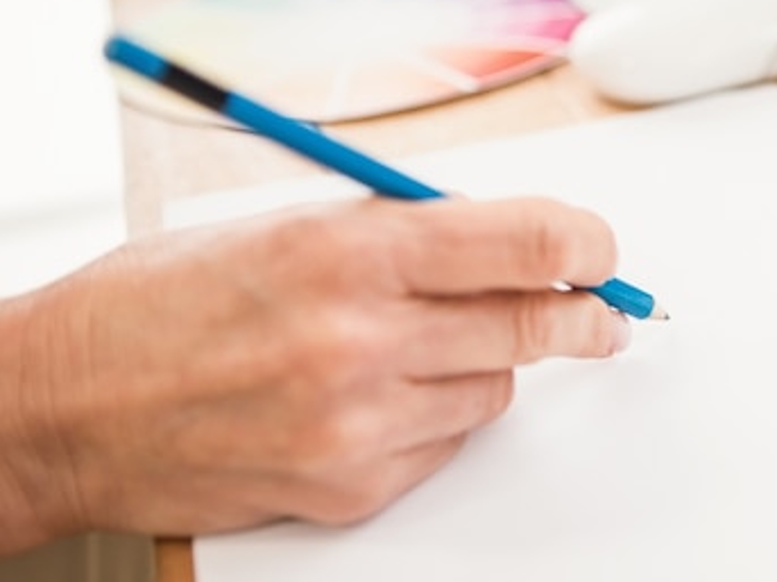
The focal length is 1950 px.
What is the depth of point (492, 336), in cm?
52.3
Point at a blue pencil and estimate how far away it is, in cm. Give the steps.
Pixel: (325, 148)
Edge pixels: (107, 44), (664, 315)
Size in the image = sqrt((664 - 107)^2 + (315 - 44)^2) = 619 px
Real size: about 16.6 cm
Distance from the camera = focal length * real size / size in the image = 1950 * 16.6 / 619 = 52.3 cm
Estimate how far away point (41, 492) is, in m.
0.53
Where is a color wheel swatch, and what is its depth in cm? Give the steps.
Pixel: (363, 37)
Edge pixels: (123, 82), (581, 19)
Size in the image = sqrt((581 - 123)^2 + (82 - 19)^2) = 462 px
Real size: about 17.8 cm
Distance from the camera = focal length * real size / size in the image = 1950 * 17.8 / 462 = 75.1 cm
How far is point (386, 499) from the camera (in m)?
0.51
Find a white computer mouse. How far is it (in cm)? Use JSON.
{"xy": [714, 35], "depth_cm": 67.3}
